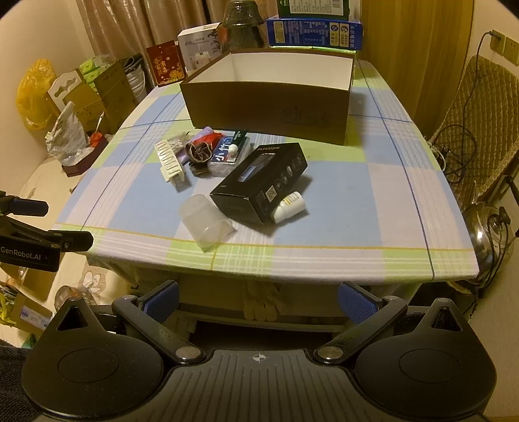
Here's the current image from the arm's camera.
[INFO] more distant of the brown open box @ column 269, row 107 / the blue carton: the blue carton
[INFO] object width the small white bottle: 27 millimeters
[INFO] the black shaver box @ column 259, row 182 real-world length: 142 millimeters
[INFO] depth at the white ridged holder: 387 millimeters
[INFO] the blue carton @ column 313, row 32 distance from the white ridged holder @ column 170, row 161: 553 millimeters
